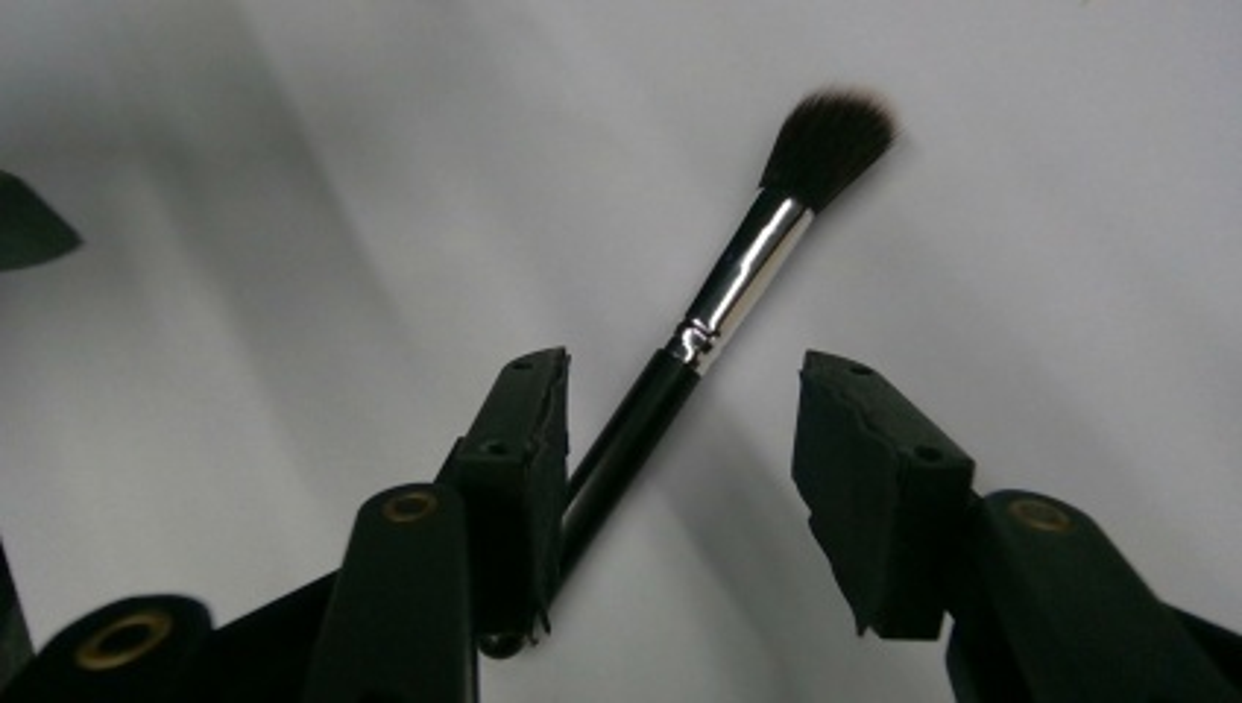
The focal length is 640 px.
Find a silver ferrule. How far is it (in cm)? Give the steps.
Pixel: (777, 218)
Edge pixels: (684, 360), (791, 199)
Size in pixels = √((791 - 684)² + (360 - 199)²) = 193 px
Real size ≈ 4.5 cm
Distance = focal length · real size / size in pixels = 640 · 4.5 / 193 = 14.9 cm
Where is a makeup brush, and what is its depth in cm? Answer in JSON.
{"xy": [833, 139], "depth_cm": 15.0}
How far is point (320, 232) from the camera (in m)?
0.171
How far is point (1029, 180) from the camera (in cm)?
14.6
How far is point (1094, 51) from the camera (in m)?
0.152
